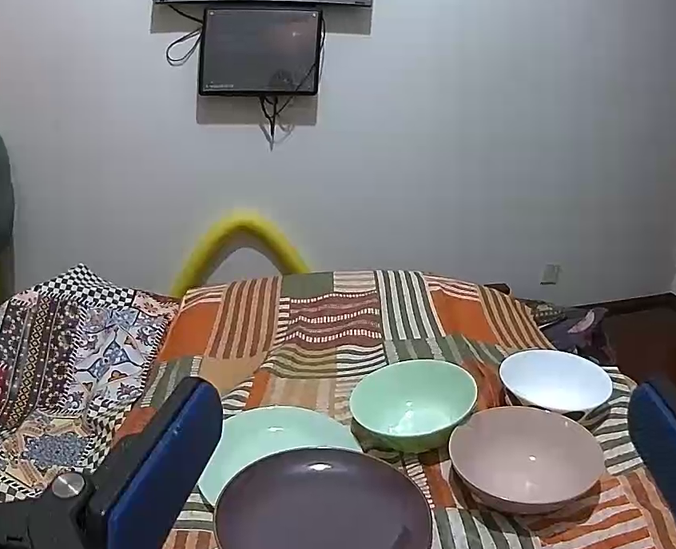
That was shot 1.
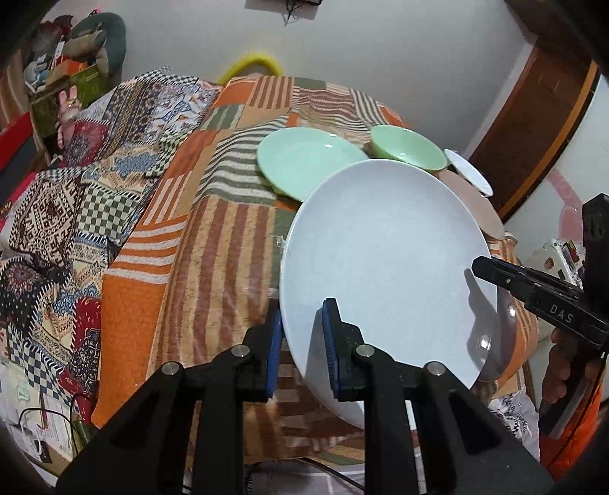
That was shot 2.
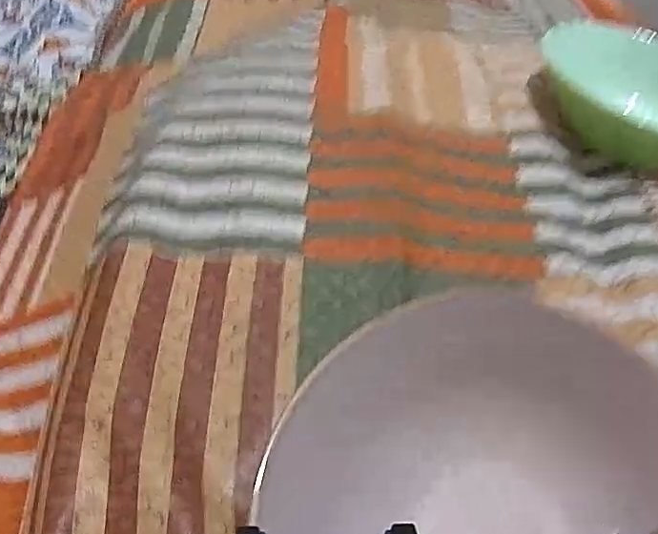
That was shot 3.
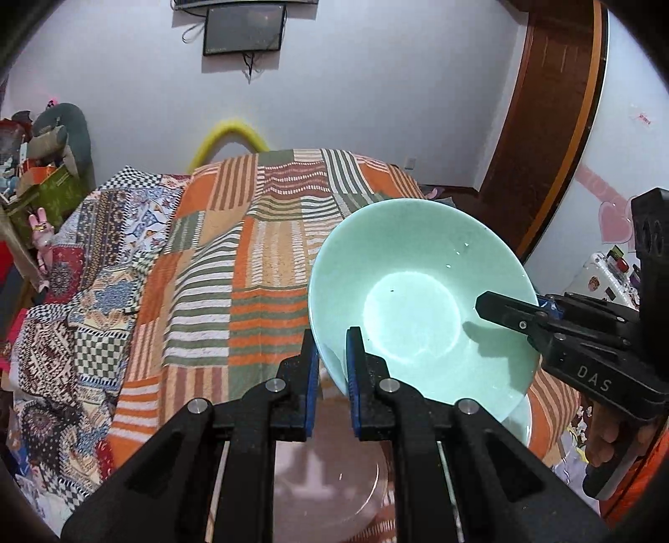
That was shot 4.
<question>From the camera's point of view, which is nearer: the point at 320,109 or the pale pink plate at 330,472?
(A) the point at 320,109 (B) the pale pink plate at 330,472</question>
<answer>(B) the pale pink plate at 330,472</answer>
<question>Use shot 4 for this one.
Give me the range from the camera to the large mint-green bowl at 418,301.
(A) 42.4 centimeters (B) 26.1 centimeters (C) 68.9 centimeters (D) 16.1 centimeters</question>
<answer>(D) 16.1 centimeters</answer>
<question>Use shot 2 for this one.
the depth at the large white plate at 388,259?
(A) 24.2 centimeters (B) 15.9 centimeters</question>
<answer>(B) 15.9 centimeters</answer>
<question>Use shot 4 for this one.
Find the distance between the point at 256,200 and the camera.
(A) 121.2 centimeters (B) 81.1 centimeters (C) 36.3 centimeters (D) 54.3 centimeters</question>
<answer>(D) 54.3 centimeters</answer>
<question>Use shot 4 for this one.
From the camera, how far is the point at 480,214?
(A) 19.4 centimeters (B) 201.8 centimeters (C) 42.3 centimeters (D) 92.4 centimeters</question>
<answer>(B) 201.8 centimeters</answer>
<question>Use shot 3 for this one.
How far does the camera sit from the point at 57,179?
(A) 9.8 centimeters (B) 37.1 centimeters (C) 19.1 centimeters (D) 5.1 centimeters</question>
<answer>(B) 37.1 centimeters</answer>
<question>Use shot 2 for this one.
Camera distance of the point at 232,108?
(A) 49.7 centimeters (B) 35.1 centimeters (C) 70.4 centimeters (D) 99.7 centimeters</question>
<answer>(A) 49.7 centimeters</answer>
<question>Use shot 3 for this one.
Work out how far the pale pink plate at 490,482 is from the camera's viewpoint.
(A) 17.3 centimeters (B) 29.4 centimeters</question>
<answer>(A) 17.3 centimeters</answer>
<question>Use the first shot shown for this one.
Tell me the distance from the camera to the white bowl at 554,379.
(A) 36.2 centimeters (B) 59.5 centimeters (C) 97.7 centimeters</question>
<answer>(B) 59.5 centimeters</answer>
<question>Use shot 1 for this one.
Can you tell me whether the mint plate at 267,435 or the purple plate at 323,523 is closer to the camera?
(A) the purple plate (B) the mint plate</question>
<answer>(A) the purple plate</answer>
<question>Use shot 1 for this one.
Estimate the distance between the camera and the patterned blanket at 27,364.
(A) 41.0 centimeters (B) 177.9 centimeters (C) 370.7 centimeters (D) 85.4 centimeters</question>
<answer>(D) 85.4 centimeters</answer>
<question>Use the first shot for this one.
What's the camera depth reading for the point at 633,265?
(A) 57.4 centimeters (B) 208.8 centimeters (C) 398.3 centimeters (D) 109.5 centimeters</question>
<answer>(B) 208.8 centimeters</answer>
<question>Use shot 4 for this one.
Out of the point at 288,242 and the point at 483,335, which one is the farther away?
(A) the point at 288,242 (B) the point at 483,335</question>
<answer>(A) the point at 288,242</answer>
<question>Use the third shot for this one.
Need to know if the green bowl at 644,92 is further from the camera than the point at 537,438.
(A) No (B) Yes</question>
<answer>(B) Yes</answer>
